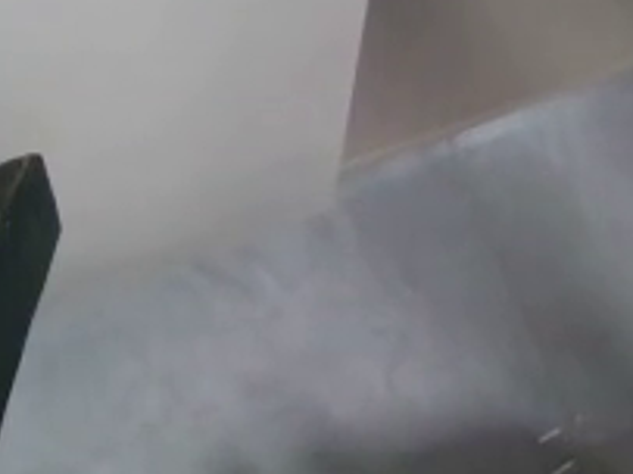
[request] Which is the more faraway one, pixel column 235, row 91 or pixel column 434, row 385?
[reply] pixel column 434, row 385
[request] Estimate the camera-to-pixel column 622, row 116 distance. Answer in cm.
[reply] approximately 82.5 centimetres
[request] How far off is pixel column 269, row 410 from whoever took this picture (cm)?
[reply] approximately 75.2 centimetres
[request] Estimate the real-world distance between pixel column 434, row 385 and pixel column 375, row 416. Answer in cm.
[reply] approximately 5.1 centimetres
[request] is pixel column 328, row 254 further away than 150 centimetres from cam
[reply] no
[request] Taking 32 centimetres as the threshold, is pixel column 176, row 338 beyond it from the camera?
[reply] yes
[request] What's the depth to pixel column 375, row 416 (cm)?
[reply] approximately 75.7 centimetres
